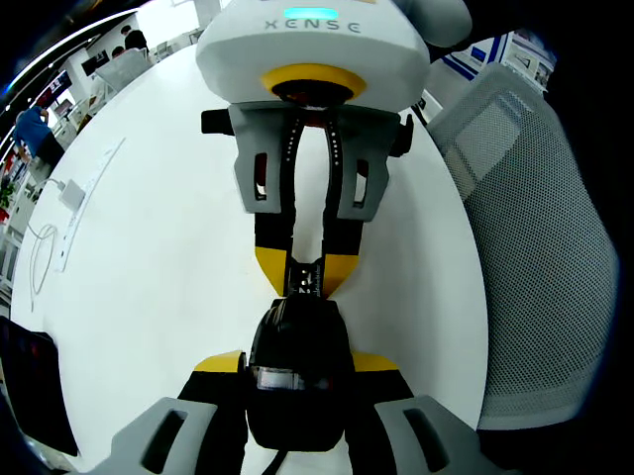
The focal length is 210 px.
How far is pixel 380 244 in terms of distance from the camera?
183 mm

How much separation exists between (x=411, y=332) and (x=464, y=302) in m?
0.070

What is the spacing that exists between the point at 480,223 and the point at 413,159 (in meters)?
0.124

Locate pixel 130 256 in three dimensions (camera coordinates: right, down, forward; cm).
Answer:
(-19.5, 0.6, 17.6)

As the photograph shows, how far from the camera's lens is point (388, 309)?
16.1cm

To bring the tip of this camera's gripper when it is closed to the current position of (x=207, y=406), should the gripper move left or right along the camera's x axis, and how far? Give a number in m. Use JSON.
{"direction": "left", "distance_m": 0.038}

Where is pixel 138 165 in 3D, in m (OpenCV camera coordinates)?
(-0.262, -0.134, 0.233)

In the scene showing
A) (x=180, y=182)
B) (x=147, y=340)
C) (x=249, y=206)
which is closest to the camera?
(x=249, y=206)

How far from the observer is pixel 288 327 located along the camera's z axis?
86 mm

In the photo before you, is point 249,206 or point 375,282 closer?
point 249,206

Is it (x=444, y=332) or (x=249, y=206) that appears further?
(x=444, y=332)

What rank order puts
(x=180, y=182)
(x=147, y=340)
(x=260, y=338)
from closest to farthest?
1. (x=260, y=338)
2. (x=147, y=340)
3. (x=180, y=182)

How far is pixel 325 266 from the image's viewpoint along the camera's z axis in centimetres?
13.4

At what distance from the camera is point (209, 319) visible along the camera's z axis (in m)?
0.156

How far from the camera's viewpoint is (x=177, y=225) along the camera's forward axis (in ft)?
0.622

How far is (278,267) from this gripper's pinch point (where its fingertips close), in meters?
0.057

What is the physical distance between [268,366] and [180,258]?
0.152 m

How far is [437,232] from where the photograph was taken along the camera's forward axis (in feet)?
0.620

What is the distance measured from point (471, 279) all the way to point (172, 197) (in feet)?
1.117

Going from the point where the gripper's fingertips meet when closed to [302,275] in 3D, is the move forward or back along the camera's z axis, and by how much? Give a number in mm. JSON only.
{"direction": "forward", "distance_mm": 44}

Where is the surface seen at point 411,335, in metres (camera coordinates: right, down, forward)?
(0.090, 0.072, 0.152)

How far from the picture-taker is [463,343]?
0.146 meters

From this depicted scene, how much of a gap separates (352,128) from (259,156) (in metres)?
0.052

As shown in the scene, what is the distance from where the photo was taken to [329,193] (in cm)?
11.4

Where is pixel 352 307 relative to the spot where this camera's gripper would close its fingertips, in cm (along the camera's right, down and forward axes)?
(3.4, -1.4, 4.7)

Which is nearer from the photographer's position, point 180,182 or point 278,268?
point 278,268
